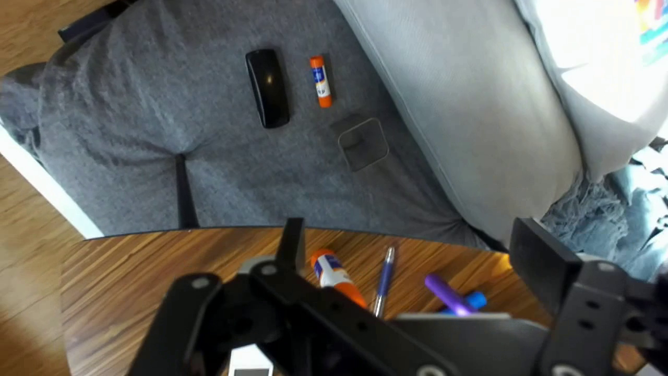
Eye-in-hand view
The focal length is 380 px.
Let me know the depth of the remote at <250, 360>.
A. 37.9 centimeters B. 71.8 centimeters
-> A
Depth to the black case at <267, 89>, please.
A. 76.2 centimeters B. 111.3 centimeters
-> A
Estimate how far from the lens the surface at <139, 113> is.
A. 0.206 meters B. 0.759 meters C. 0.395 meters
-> B
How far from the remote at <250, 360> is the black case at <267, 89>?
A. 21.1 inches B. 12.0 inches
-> A
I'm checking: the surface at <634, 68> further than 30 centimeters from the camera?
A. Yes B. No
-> A
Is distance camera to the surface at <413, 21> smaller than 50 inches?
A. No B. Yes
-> B
